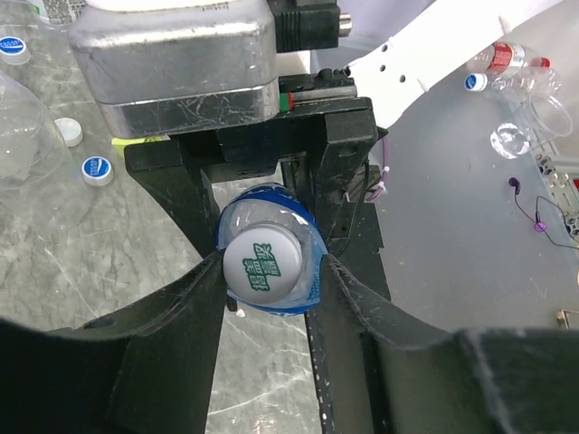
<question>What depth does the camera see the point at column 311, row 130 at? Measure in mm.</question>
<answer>Around 147 mm.</answer>
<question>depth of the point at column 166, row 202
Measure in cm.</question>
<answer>14.9 cm.</answer>
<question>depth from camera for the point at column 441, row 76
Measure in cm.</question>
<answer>It's 32.3 cm away.</answer>
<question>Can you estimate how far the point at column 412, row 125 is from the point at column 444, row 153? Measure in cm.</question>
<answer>It's about 7.1 cm.</answer>
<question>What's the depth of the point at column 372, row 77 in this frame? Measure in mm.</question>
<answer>It's roughly 332 mm from the lens.</answer>
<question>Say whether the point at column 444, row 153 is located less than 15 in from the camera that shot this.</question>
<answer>No.</answer>
